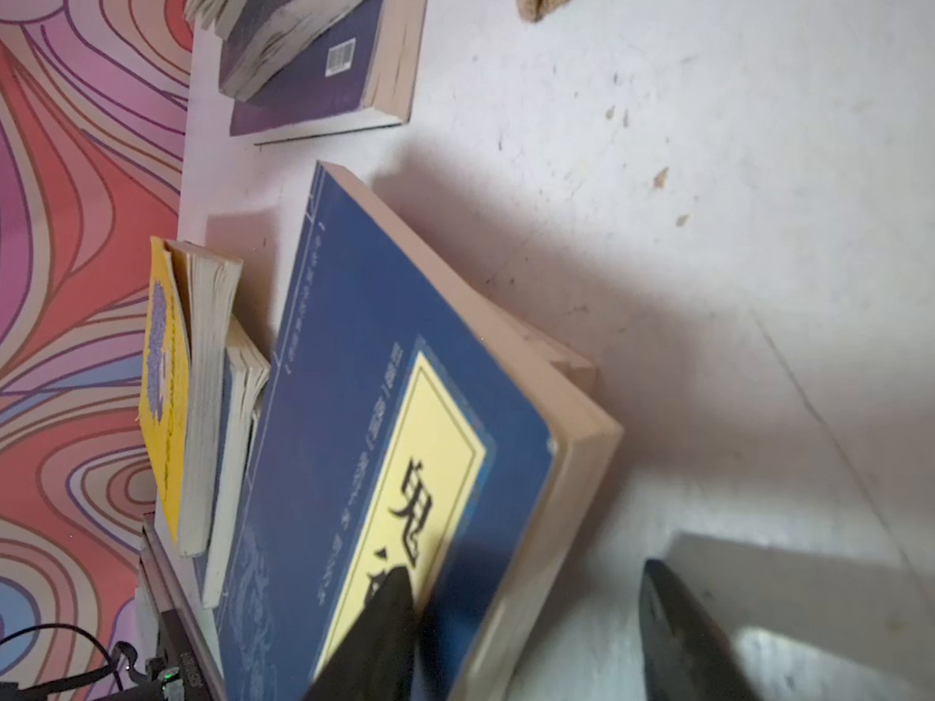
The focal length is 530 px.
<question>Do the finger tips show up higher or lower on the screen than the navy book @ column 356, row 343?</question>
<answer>Lower.</answer>
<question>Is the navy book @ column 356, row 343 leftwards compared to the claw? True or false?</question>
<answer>True.</answer>
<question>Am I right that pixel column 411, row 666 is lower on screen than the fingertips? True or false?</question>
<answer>True.</answer>
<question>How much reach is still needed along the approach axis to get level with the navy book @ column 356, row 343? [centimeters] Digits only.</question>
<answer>5.5</answer>
